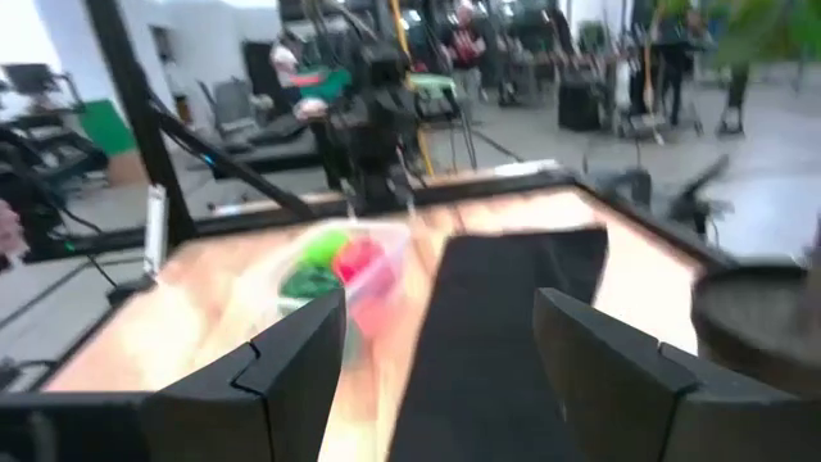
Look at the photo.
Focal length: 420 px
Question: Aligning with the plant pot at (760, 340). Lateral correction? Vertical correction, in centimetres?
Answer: right by 19.9 cm / down by 9.0 cm

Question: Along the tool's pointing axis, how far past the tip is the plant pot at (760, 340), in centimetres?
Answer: about 11.3 cm

